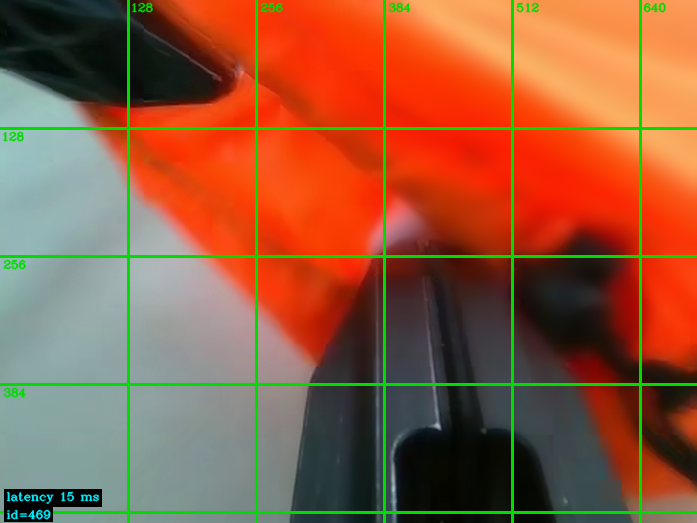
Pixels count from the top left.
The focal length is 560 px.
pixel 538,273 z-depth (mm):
81
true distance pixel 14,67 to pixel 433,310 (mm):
94
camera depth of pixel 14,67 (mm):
107
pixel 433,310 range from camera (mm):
70
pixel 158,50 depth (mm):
93
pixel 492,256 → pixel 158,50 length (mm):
65
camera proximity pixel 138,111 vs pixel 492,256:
pixel 492,256
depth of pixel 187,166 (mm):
127
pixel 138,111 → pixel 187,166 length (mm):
16
